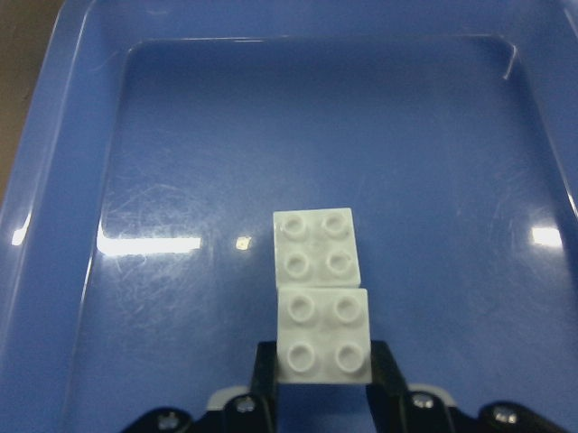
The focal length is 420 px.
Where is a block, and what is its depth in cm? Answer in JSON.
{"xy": [323, 346], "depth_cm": 14.5}
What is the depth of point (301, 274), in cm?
15.7
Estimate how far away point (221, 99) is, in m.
0.22
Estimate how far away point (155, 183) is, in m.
0.20
